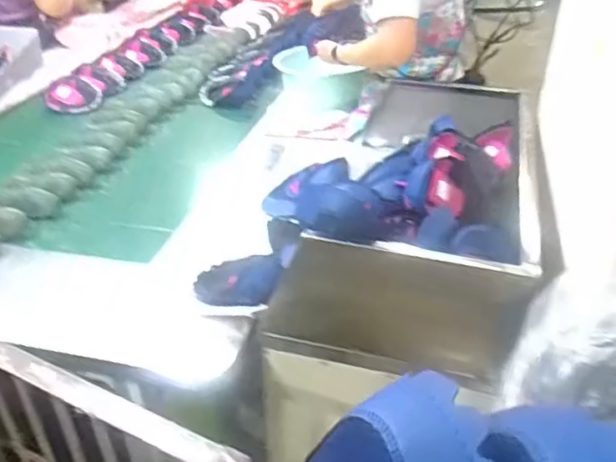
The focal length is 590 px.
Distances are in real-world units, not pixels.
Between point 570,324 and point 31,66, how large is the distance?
1936mm

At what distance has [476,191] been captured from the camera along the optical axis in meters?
1.157

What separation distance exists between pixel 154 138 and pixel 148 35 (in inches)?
37.97

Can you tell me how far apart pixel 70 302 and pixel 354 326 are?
59.2cm

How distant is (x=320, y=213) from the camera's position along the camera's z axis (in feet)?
2.907

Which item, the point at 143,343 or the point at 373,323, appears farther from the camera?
the point at 143,343

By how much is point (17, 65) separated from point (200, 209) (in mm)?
1092

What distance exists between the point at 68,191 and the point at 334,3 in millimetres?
917

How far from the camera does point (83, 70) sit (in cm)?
201.2

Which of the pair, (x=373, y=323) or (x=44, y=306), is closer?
(x=373, y=323)

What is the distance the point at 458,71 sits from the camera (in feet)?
5.174

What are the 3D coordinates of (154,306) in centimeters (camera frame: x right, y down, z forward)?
(-31.4, 15.4, 121.5)

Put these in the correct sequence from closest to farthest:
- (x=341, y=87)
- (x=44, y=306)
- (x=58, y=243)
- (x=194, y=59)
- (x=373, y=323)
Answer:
(x=373, y=323) → (x=44, y=306) → (x=58, y=243) → (x=341, y=87) → (x=194, y=59)

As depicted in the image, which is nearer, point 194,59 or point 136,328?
point 136,328

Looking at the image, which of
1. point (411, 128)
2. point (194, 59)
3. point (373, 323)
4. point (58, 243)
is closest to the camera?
point (373, 323)

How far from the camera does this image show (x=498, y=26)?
1.629 meters

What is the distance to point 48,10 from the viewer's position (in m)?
2.274

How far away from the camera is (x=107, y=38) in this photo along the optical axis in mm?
2419

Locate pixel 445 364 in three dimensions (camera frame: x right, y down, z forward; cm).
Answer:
(21.5, 21.0, 93.1)

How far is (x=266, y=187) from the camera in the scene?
4.753 ft

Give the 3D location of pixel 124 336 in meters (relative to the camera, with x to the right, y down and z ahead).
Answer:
(-0.371, 0.214, 1.209)

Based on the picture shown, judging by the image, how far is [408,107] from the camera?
145.6cm

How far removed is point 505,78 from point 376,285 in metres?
1.003
